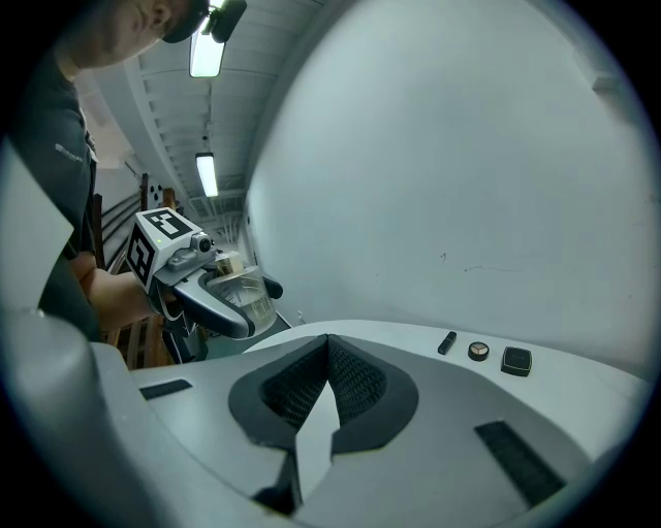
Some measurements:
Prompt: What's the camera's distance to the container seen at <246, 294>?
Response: About 6.3 inches.

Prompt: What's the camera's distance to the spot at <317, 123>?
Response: About 24.2 inches.

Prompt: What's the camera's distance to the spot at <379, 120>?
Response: About 15.2 inches.

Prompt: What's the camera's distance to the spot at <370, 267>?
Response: About 23.2 inches.

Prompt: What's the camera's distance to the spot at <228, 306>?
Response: About 5.5 inches.

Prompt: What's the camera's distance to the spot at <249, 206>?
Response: About 97.0 inches.

